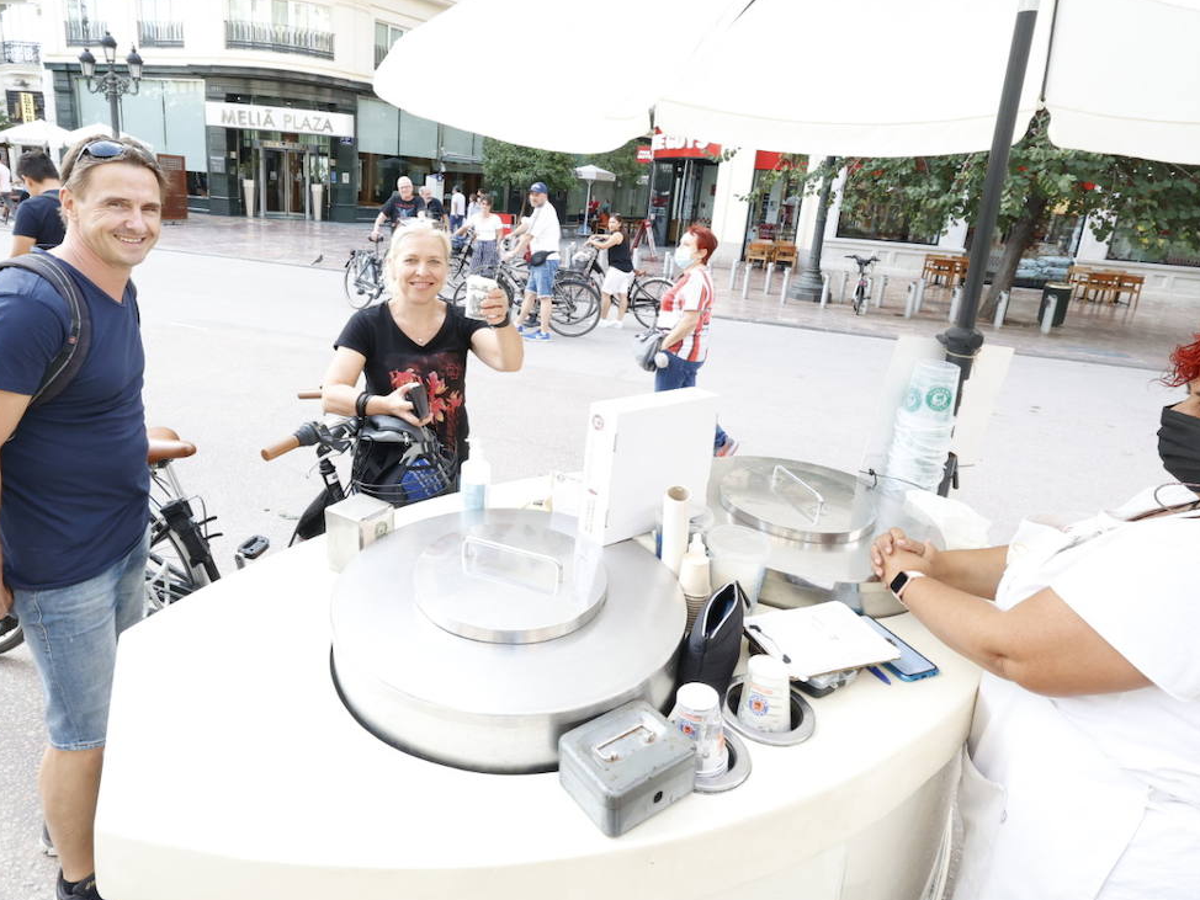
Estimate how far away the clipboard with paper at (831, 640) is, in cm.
140.9
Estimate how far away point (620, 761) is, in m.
1.050
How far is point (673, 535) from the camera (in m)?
1.598
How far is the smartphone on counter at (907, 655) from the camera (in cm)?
141.0
